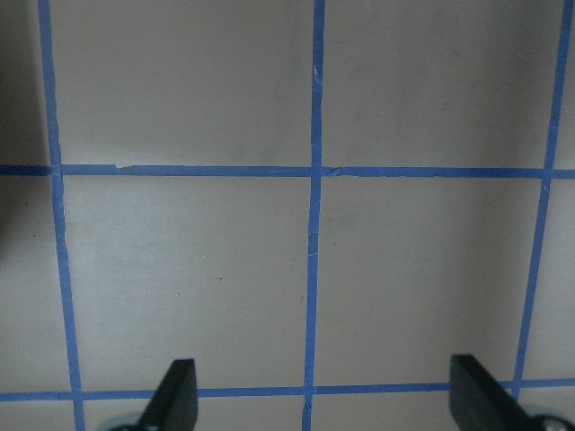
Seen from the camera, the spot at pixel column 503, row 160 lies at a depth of 16.9in.
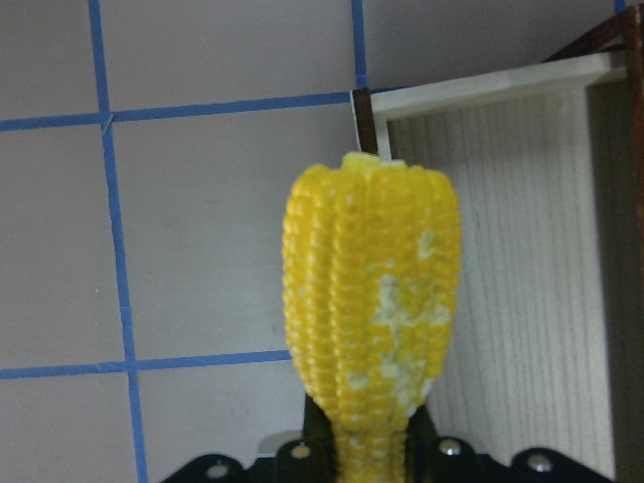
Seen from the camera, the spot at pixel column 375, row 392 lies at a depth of 4.9in.
